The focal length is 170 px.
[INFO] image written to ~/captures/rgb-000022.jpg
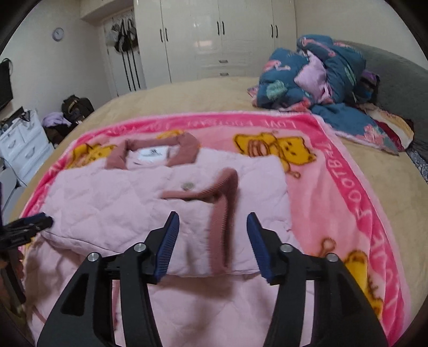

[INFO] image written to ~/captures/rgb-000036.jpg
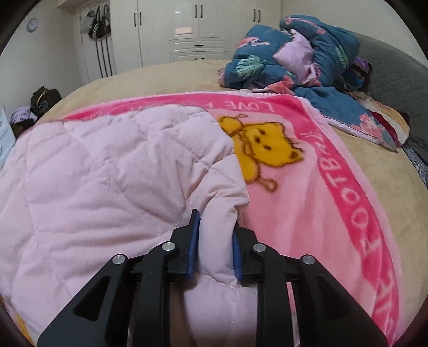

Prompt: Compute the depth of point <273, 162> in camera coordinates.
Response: 232 millimeters.

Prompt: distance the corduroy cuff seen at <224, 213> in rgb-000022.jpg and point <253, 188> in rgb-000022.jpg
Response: 82 millimeters.

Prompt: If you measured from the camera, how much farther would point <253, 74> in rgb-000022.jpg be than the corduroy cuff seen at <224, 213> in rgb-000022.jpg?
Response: 1918 millimeters.

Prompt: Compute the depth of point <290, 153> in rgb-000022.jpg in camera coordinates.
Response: 379 millimeters.

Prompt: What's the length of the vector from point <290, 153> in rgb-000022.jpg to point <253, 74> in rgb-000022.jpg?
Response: 2298 millimeters.

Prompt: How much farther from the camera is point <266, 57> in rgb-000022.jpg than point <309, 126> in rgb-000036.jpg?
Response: 1560 millimeters.

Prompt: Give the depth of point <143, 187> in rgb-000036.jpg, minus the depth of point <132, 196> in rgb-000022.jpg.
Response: -105 millimeters.

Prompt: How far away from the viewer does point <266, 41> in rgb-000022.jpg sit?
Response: 1705 millimeters.

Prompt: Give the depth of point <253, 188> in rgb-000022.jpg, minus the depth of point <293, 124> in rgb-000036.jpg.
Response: -87 millimeters.

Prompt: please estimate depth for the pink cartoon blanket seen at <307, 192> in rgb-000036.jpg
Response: 188 millimeters.

